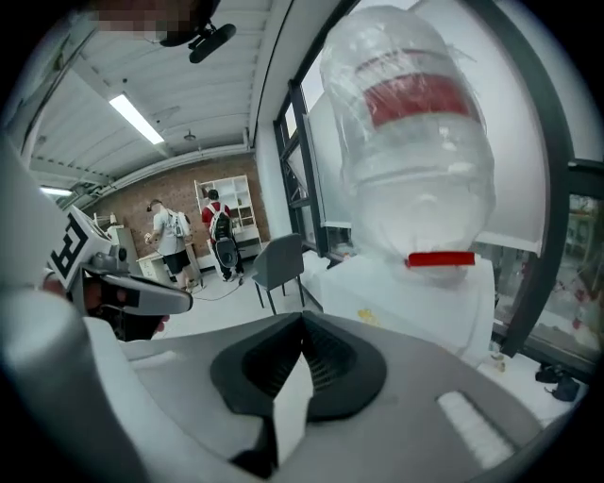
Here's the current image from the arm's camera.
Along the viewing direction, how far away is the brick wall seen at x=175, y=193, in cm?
Depth: 245.9 centimeters.
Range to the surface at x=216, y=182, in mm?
I'd estimate 2610 millimeters.
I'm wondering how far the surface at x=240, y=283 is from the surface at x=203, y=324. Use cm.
Roughly 93.8 centimeters in a straight line.
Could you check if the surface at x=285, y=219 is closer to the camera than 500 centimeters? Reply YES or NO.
YES.
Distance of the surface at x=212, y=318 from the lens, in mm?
Depth: 1368 millimeters.
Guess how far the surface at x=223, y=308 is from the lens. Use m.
The depth is 1.547 meters.
